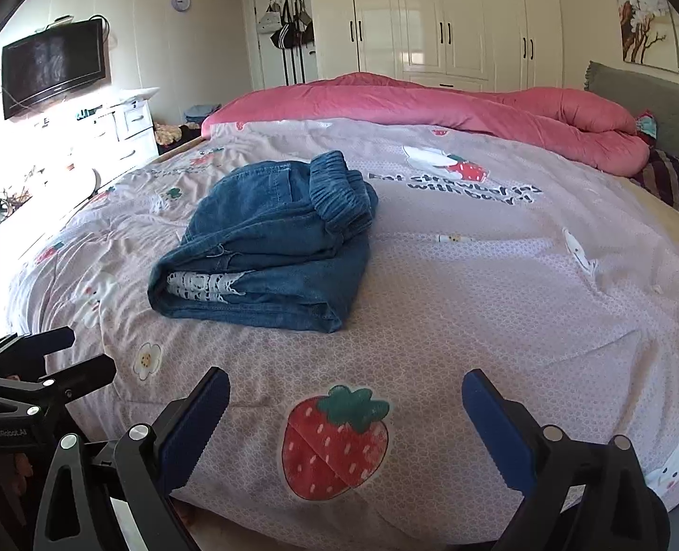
Question: distance from camera to the spot at x=513, y=317 in cm? A rough figure will do. Use a full sentence.
Answer: Relative to the camera, the spot at x=513, y=317 sits at a depth of 17 centimetres.

Question: distance from camera to the spot at x=534, y=94 in cm? A rough figure will do. Use a full sentence.
Answer: Relative to the camera, the spot at x=534, y=94 sits at a depth of 76 centimetres.

Question: distance from camera to the spot at x=358, y=459 in cm? A rough figure will do. Use a full sentence.
Answer: Relative to the camera, the spot at x=358, y=459 sits at a depth of 13 centimetres.

